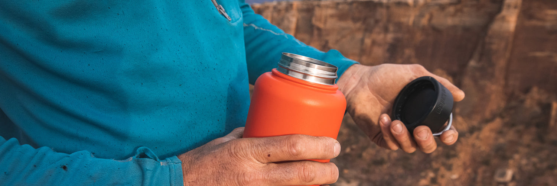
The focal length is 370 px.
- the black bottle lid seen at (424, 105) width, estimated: 2.2 inches
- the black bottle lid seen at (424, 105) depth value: 17.0 inches
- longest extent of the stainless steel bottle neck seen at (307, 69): 1.9 inches
